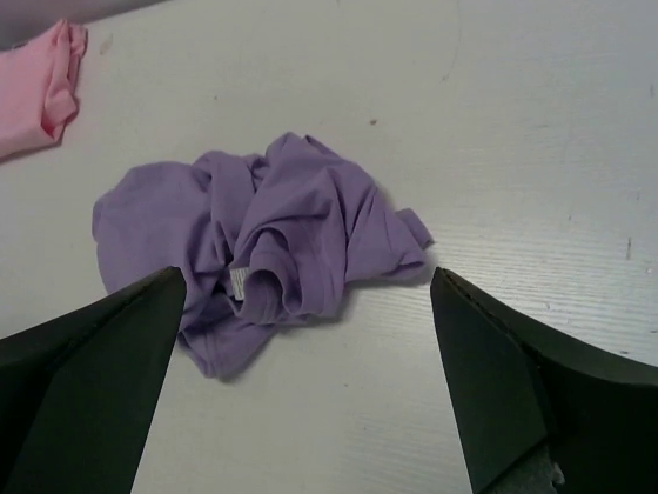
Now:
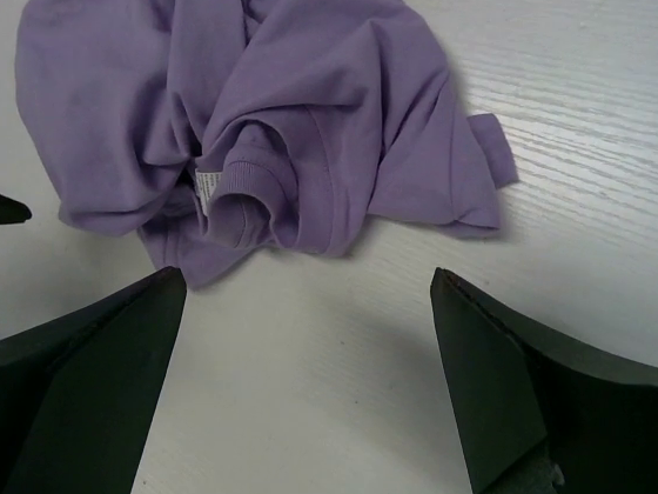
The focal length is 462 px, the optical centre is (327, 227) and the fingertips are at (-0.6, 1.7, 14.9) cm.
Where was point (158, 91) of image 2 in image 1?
[204, 224]
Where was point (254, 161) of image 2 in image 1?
[270, 251]
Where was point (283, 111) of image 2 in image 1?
[284, 221]
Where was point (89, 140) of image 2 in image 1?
[158, 264]
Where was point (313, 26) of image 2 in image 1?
[294, 175]
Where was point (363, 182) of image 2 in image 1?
[339, 261]
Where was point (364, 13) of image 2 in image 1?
[322, 164]
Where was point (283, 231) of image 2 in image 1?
[291, 304]
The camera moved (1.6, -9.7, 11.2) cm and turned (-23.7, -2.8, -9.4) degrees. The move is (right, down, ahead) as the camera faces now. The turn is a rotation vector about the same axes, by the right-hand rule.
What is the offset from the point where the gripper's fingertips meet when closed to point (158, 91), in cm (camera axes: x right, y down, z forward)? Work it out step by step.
In image 1: (204, 224)
Lens distortion: small
With the camera's turn undone = (204, 224) rotated by (23.7, 2.8, 9.4) degrees = (236, 2)
Disparity in y = 2 - 91 = -89 px
Pixels from centre = 2 - 227 = -225 px
Depth = (focal length · move down - pixels from centre · move ahead) / disparity = (462 · (-9.7) - (-225) · 11.2) / (-89) = (-4481.4 - (-2520)) / (-89) = -1961.4 / (-89) = 22.0 cm
Right of the camera = (x - centre x) · depth / focal length = (158 - 327) · 22.0 / 462 = -8.0 cm
Down from the camera = (y - centre y) · depth / focal length = (91 - 227) · 22.0 / 462 = -6.5 cm
Offset = (right, down, depth) - fingertips = (-8.0, -6.5, 22.0) - (-0.6, 1.7, 14.9) = (-7.4, -8.2, 7.1) cm
Would closing now pinch that exact spot? no
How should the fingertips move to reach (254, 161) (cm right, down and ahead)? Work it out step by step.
In image 1: (270, 251)
Lens distortion: small
With the camera's turn undone = (270, 251) rotated by (23.7, 2.8, 9.4) degrees = (303, 45)
Disparity in y = 45 - 161 = -116 px
Pixels from centre = 45 - 227 = -182 px
Depth = (focal length · move down - pixels from centre · move ahead) / disparity = (462 · (-9.7) - (-182) · 11.2) / (-116) = (-4481.4 - (-2038.4)) / (-116) = -2443 / (-116) = 21.1 cm
Right of the camera = (x - centre x) · depth / focal length = (254 - 327) · 21.1 / 462 = -3.3 cm
Down from the camera = (y - centre y) · depth / focal length = (161 - 227) · 21.1 / 462 = -3.0 cm
Offset = (right, down, depth) - fingertips = (-3.3, -3.0, 21.1) - (-0.6, 1.7, 14.9) = (-2.7, -4.7, 6.2) cm
Would closing now pinch that exact spot? no
